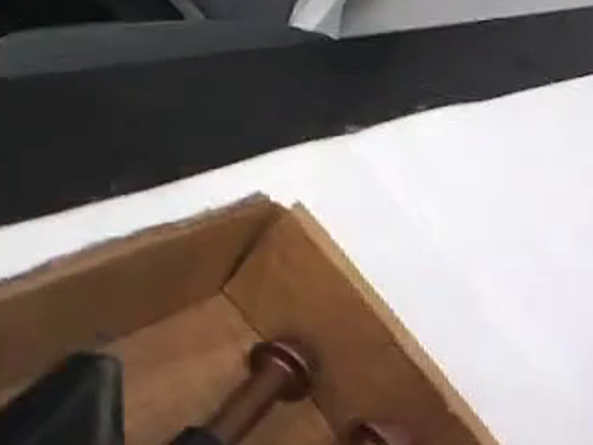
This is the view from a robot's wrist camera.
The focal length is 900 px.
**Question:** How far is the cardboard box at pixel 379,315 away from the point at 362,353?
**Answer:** approx. 1.3cm

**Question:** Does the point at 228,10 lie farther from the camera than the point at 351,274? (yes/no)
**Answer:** yes

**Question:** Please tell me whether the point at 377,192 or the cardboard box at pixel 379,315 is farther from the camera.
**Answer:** the point at 377,192

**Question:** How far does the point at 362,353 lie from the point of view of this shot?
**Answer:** approx. 24.7cm

